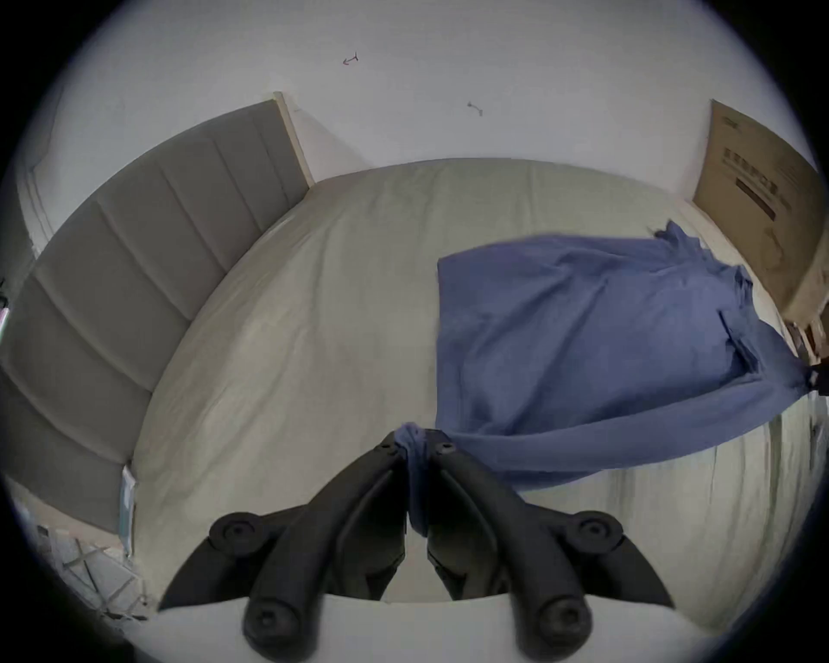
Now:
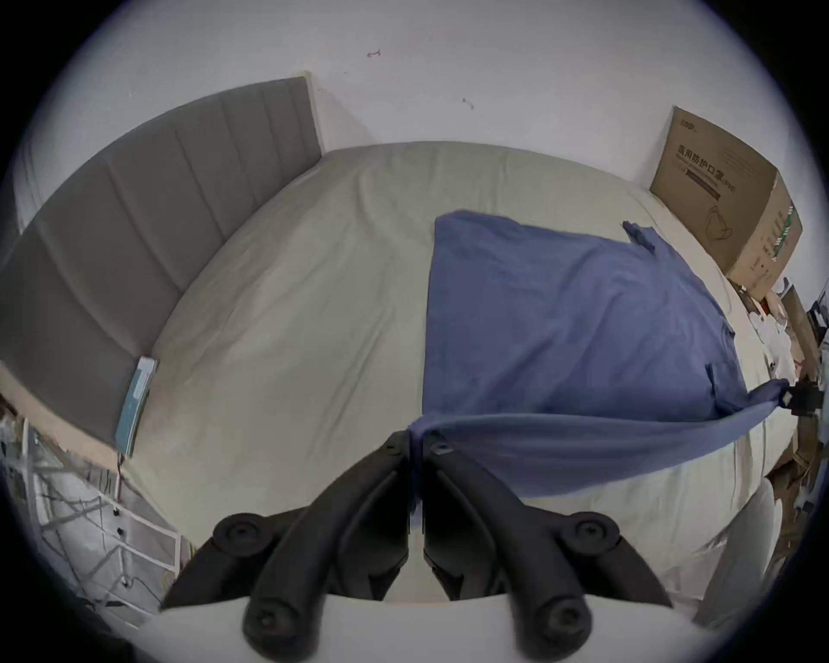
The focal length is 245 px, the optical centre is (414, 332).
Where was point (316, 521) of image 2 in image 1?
on the gripper
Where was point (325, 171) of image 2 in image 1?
[302, 215]
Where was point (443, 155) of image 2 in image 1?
[447, 179]
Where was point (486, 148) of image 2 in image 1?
[502, 163]
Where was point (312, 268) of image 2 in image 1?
[248, 412]
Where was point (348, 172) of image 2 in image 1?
[324, 217]
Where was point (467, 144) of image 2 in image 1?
[479, 160]
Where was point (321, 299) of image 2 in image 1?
[254, 474]
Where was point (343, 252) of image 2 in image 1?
[282, 388]
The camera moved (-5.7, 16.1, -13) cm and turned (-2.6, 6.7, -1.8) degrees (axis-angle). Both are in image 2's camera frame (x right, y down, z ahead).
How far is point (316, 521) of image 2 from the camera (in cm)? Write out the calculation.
Match in image 1: it moves with the camera, so can't triangulate
Depth by eye ≈ 4.8 cm
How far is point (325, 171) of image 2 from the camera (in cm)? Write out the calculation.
Match in image 1: (302, 215)
Lens distortion: too large to triangulate
Depth by eye ≈ 59.8 cm
